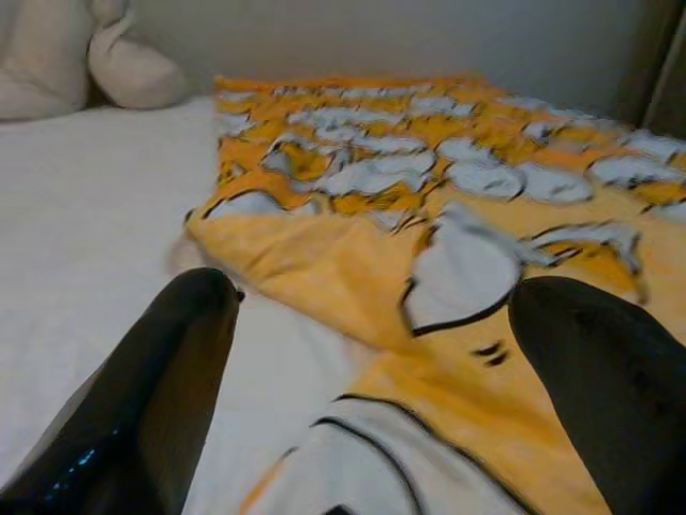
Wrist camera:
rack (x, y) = No rack visible
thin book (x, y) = No thin book in this image
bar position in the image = Not in view
